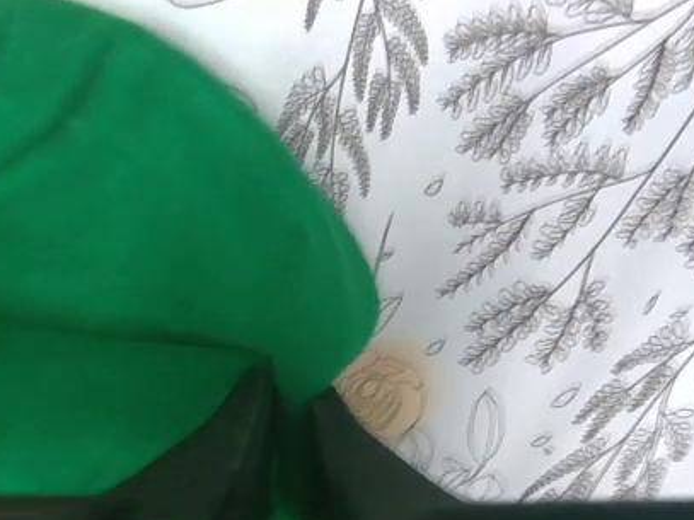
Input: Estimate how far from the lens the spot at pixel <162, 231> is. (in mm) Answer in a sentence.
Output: The depth of the spot at pixel <162, 231> is 132 millimetres.
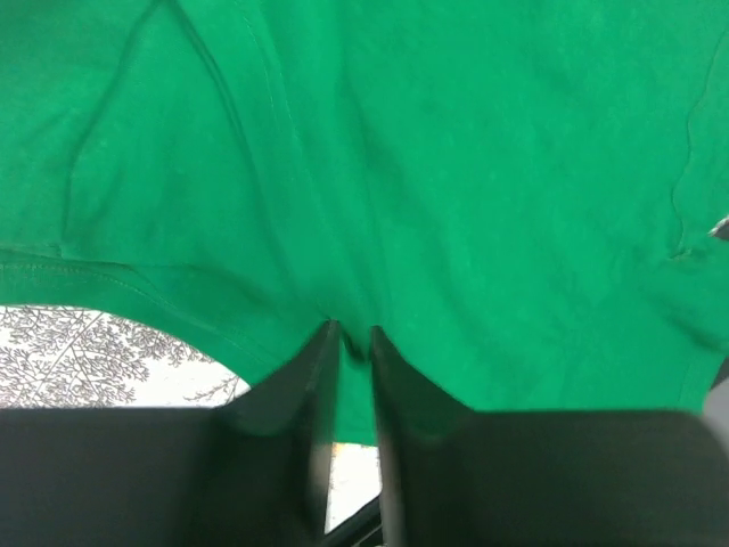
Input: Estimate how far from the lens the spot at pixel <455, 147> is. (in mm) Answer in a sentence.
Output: The depth of the spot at pixel <455, 147> is 216 millimetres.
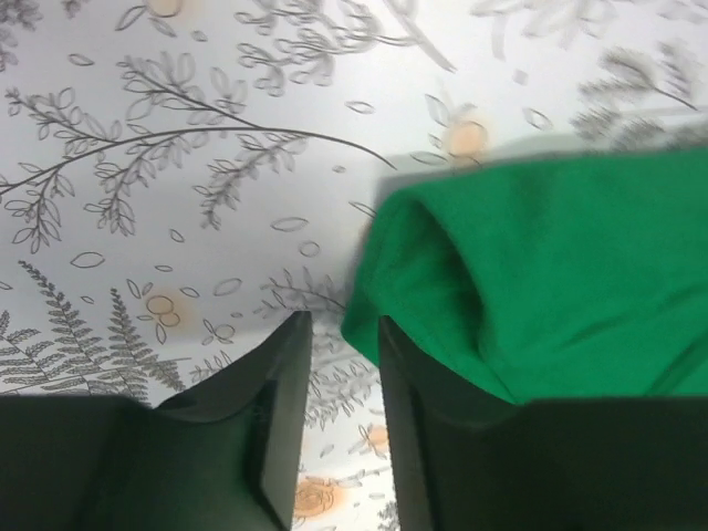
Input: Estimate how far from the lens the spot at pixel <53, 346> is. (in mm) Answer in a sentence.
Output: The depth of the spot at pixel <53, 346> is 154 millimetres.
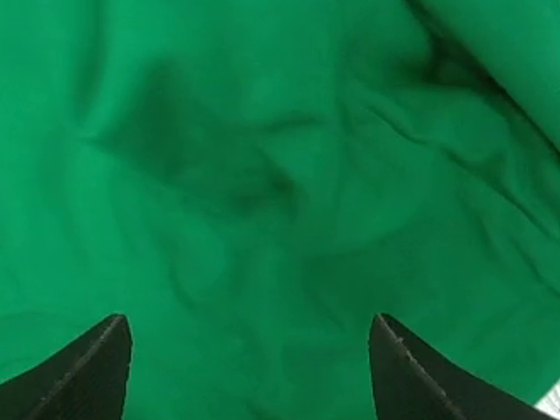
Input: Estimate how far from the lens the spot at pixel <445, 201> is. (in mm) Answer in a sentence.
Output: The depth of the spot at pixel <445, 201> is 200 millimetres.
